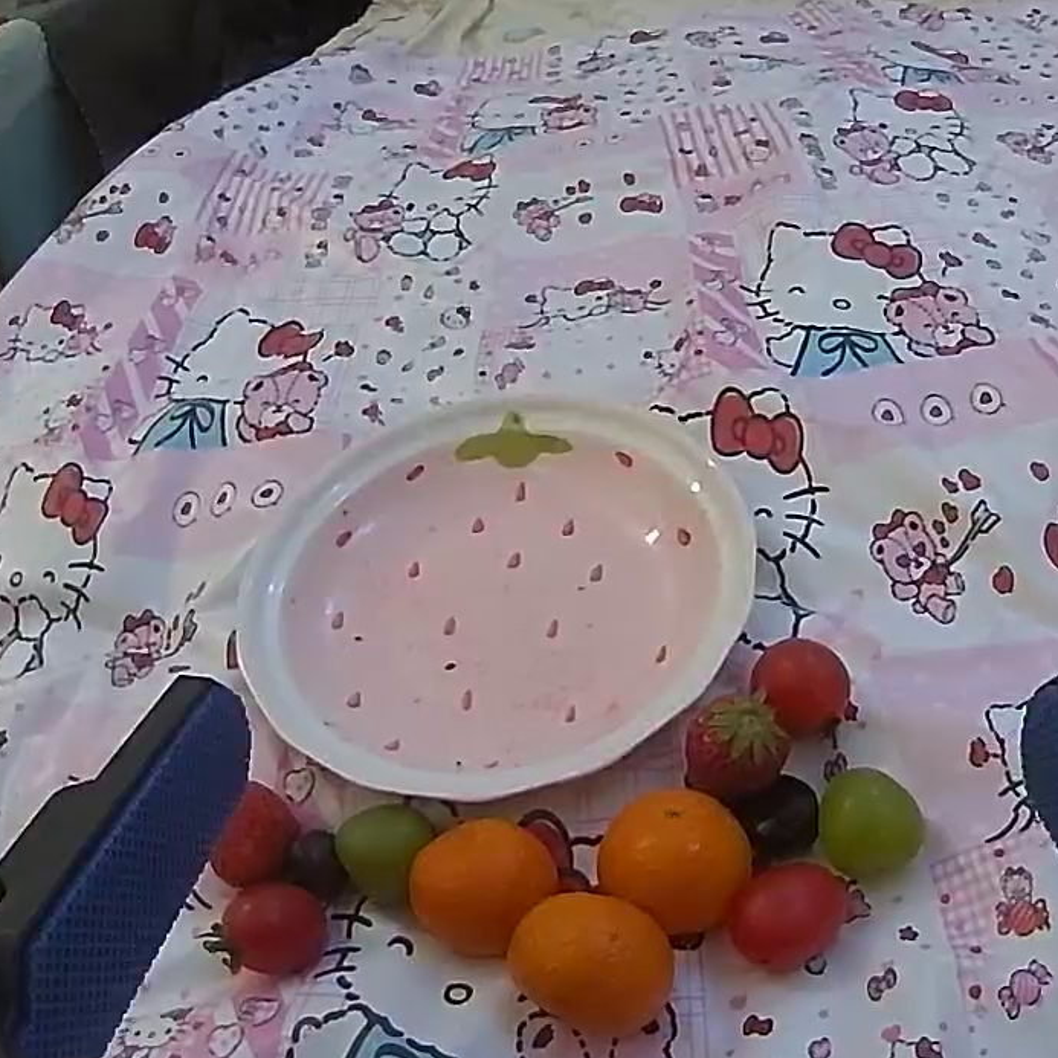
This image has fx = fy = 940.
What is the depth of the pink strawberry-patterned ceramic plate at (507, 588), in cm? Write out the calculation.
Actual span ≈ 19.8 cm
Edge pixels: (240, 661), (749, 530)
Apparent span = √((749 − 240)² + (661 − 530)²) = 526 px
Distance = focal length × actual span ÷ apparent span = 940 × 19.8 ÷ 526 = 35.4 cm
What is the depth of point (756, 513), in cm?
37.4
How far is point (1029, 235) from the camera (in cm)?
48.9
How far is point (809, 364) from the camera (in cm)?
42.7
